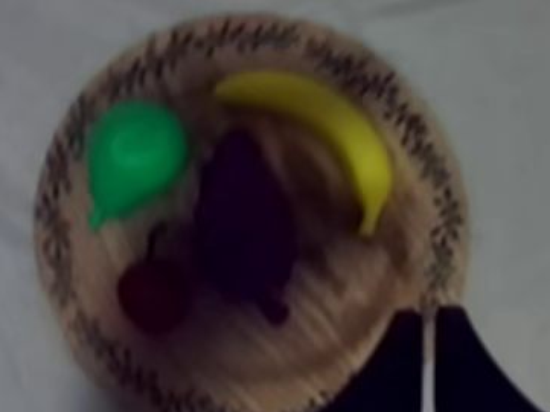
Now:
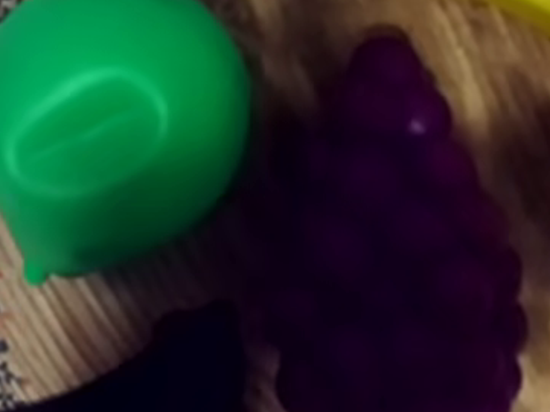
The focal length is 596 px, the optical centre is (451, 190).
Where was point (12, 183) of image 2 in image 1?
[113, 160]
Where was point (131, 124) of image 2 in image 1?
[156, 141]
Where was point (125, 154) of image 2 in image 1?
[153, 151]
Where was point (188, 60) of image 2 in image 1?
[172, 125]
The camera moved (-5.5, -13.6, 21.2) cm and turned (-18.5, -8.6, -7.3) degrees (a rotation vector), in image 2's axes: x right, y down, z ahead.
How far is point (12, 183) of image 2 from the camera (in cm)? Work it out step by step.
Same point in image 1: (113, 160)
Lens distortion: too large to triangulate
Depth ≈ 9.1 cm
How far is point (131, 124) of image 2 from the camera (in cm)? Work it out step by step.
Same point in image 1: (156, 141)
Lens distortion: too large to triangulate
Depth ≈ 9.5 cm
